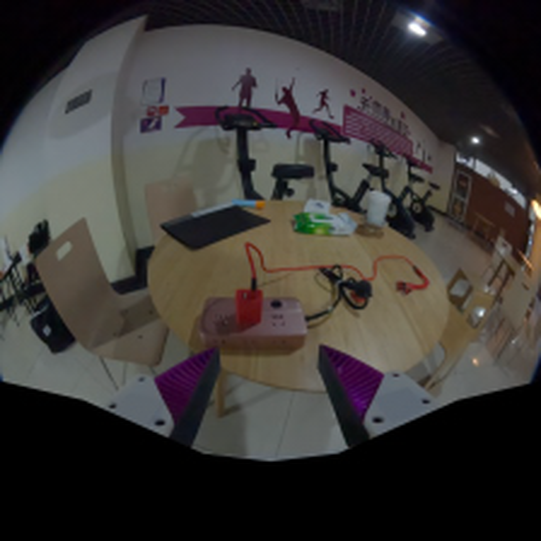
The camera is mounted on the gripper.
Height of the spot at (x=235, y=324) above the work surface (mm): 31
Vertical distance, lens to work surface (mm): 267
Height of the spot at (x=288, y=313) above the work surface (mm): 31
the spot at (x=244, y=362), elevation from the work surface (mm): 0
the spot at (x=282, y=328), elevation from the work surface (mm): 32
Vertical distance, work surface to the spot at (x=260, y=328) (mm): 32
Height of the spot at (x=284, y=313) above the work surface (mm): 32
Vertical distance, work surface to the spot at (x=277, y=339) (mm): 23
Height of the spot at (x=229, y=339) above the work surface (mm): 24
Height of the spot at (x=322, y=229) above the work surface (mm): 18
